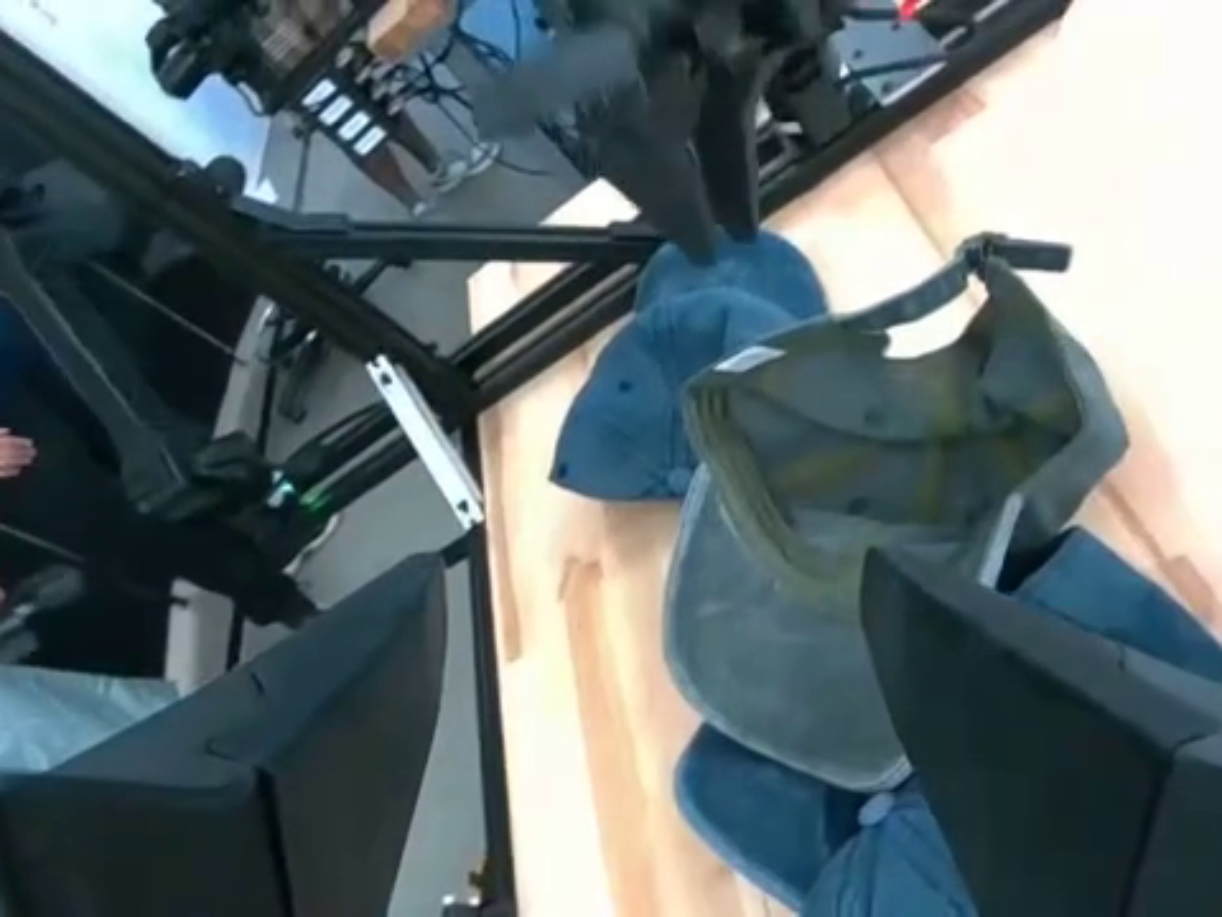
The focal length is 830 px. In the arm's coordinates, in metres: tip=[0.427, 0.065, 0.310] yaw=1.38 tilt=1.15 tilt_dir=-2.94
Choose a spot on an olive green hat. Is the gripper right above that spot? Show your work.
Olive green hat: at (887, 497)
Spot straight below the gripper: (1175, 901)
Error right in the image ≈ -0.056 m
Error up in the image ≈ 0.184 m
Image right, in the arm's axes = (cos(yaw), sin(yaw)) = (cos(1.38), sin(1.38)) = (0.190, 0.982)
Image up, in the arm's axes = (-sin(yaw), cos(yaw)) = (-0.982, 0.190)
Move = error right · image right + error up · image up = -0.056 · (0.190, 0.982) + 0.184 · (-0.982, 0.190) = (-0.191, -0.020) m
Target = tip + move = (0.427, 0.065) + (-0.191, -0.020) = (0.236, 0.045) m
Distance to move = √((-0.191)² + (-0.020)²) = 0.192 m
Lined up (within 0.02 m)? 0.192 ≥ 0.02, so no
